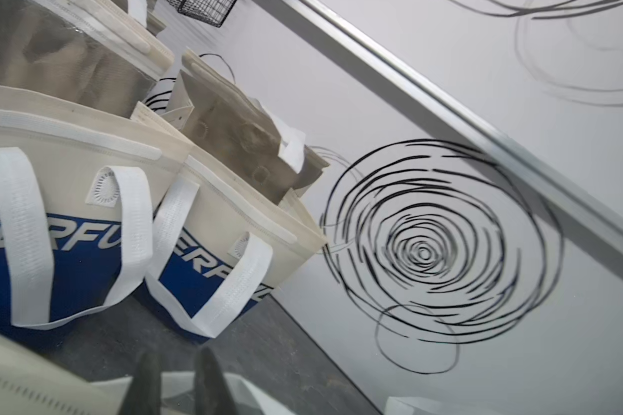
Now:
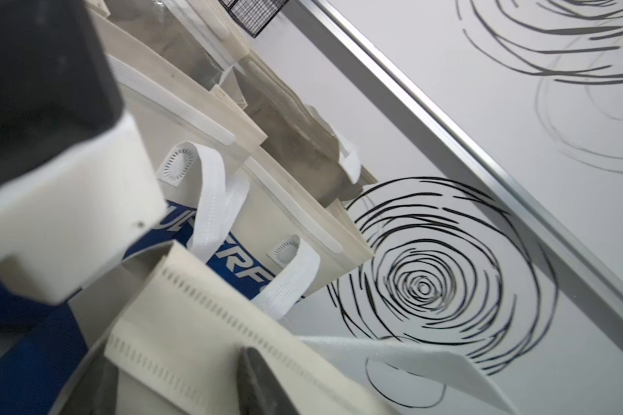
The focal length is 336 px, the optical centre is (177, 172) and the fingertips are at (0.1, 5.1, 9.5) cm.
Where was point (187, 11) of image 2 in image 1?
[106, 33]
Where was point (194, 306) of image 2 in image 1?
out of view
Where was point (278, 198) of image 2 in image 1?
[228, 196]
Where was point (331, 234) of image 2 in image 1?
[282, 226]
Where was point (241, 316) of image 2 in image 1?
[45, 389]
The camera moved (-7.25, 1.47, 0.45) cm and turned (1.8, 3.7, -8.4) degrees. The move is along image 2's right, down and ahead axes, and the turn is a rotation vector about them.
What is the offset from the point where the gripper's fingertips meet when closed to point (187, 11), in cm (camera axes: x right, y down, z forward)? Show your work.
In image 1: (106, 33)
Lens distortion: small
Without the rotation = (106, 33) rotated by (-1.8, -3.7, 8.4) degrees = (105, 33)
Shift in x = 105 - 187 = -82 px
Pixels from centre = 105 - 177 = -72 px
Depth = (focal length * move right - pixels from centre * move ahead) / shift = (336 * (-7.25) - (-72) * 0.45) / (-82) = (-2436 - (-32.4)) / (-82) = -2403.6 / (-82) = 29.3 cm
Right of the camera: about 0.9 cm
Down from the camera: about -13.1 cm
From the fingertips = (right, down, depth) - fingertips = (0.9, -13.1, 29.3) - (0.1, 5.1, 9.5) = (0.8, -18.2, 19.8) cm
Between the fingers? no
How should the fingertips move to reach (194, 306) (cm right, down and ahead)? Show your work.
In image 1: out of view, so can't triangulate
Depth by eye: about 8.8 cm
Right of the camera: about 0.4 cm
Down from the camera: about 3.3 cm
From the fingertips = (right, down, depth) - fingertips = (0.4, 3.3, 8.8) - (0.1, 5.1, 9.5) = (0.3, -1.8, -0.7) cm
Between the fingers? no
